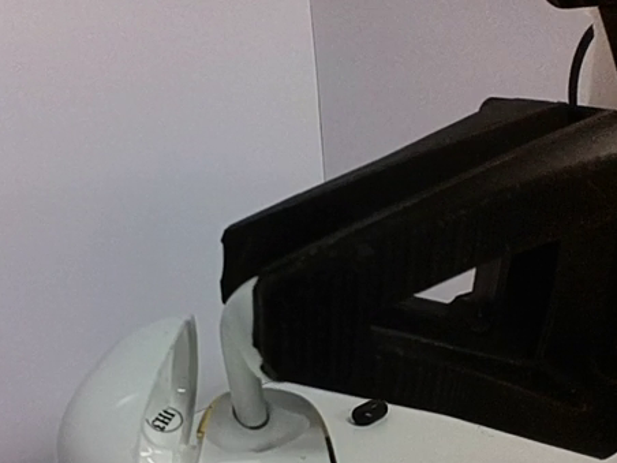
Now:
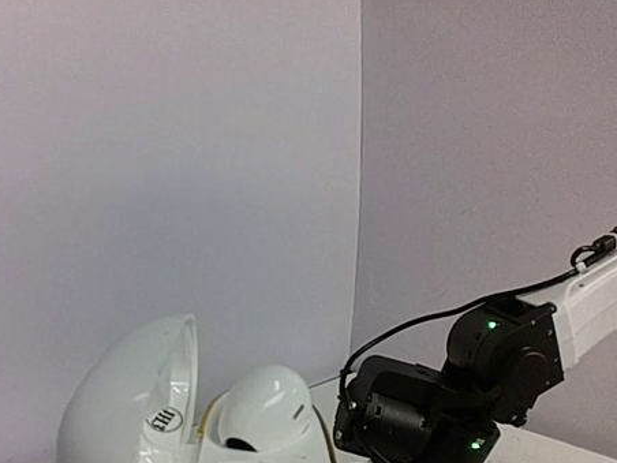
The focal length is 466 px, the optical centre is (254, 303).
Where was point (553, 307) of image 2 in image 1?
moved
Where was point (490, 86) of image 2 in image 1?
[445, 57]
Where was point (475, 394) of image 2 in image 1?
moved
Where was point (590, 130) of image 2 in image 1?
[548, 90]
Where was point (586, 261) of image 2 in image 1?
moved
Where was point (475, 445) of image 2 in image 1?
moved
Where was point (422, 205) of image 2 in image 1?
hidden
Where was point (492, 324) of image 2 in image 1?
moved
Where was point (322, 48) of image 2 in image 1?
[274, 35]
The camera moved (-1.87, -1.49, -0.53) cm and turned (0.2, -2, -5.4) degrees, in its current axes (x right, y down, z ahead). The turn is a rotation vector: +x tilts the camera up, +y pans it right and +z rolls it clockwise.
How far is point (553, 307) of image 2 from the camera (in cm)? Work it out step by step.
Same point in image 1: it moved, so can't triangulate
Depth ≈ 26.8 cm
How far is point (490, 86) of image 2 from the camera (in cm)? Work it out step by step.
Same point in image 1: (445, 57)
Lens distortion: too large to triangulate
Depth ≈ 73.3 cm
